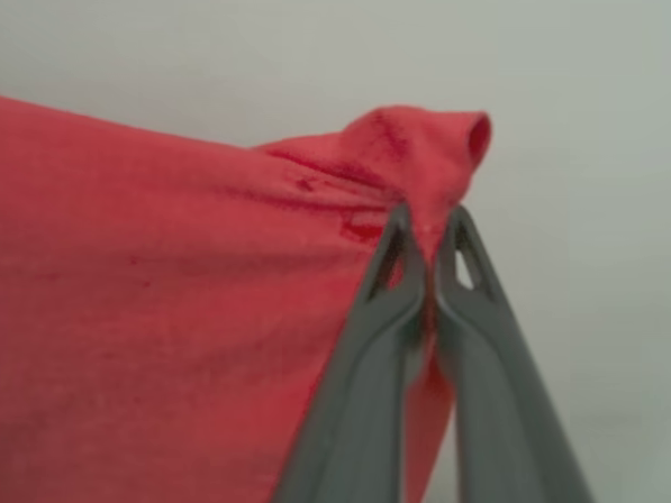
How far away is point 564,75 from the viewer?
0.838 feet

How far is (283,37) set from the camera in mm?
270

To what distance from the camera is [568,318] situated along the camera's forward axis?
0.311 metres

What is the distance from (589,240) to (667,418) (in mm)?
144

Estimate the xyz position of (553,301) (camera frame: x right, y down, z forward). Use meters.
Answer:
(0.125, 0.029, 0.307)

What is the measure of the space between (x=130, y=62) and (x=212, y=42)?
0.045 m

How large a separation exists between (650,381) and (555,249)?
0.372 ft

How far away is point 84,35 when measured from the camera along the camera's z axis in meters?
0.286

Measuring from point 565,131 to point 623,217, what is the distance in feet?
0.189

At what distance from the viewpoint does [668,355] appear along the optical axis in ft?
1.015

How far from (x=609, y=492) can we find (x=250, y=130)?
0.344 m

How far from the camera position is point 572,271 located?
0.295m

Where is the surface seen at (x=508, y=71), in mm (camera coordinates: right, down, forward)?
(88, -92, 265)

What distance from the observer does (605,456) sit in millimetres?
362

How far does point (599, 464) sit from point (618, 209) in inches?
7.70

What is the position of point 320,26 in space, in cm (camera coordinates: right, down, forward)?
(-0.8, -11.4, 27.0)

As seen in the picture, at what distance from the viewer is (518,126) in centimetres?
26.5

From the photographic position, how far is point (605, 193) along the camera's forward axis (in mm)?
269
